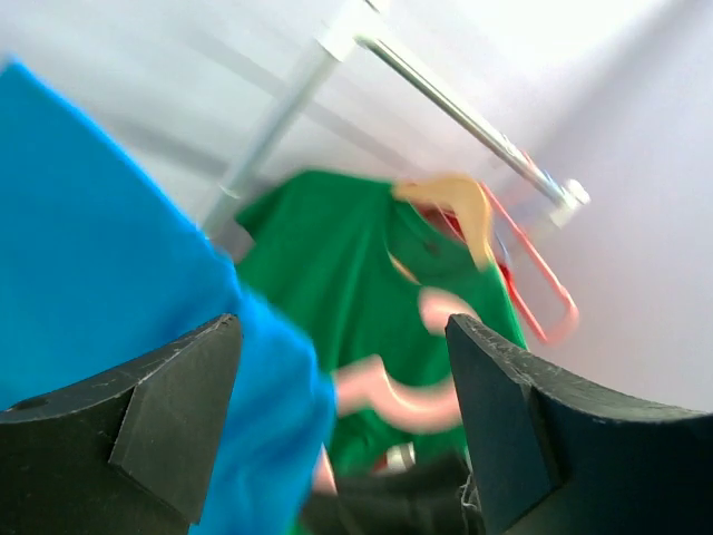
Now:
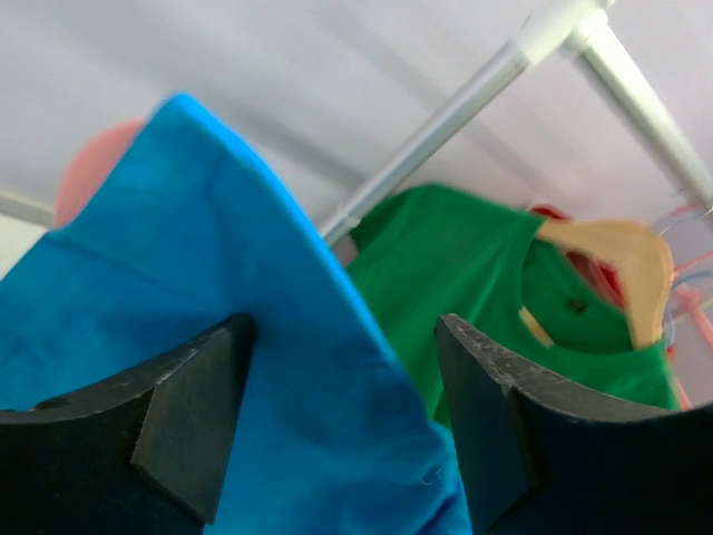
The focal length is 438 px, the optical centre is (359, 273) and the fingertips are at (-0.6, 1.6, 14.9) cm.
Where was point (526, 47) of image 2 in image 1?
[330, 40]
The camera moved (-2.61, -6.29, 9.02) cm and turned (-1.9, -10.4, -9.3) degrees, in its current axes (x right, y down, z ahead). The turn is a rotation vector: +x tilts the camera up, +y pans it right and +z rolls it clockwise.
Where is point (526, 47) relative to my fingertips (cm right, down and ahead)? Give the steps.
In image 1: (330, 40)
Lens distortion: small
With the camera's turn undone = (330, 40) rotated by (1.9, 10.4, 9.3) degrees = (450, 23)
Shift in x = 450 - 526 = -76 px
Pixels from centre = 450 - 359 = 91 px
Depth = (focal length · move right - pixels from centre · move ahead) / shift = (438 · (-2.61) - 91 · 9.02) / (-76) = (-1143.18 - 820.82) / (-76) = -1964 / (-76) = 25.8 cm
Right of the camera ≈ 10.0 cm
Down from the camera ≈ -13.5 cm
From the fingertips = (right, down, depth) - fingertips = (10.0, -13.5, 25.8) - (-0.6, 1.6, 14.9) = (10.6, -15.1, 10.9) cm
Between the fingers? no
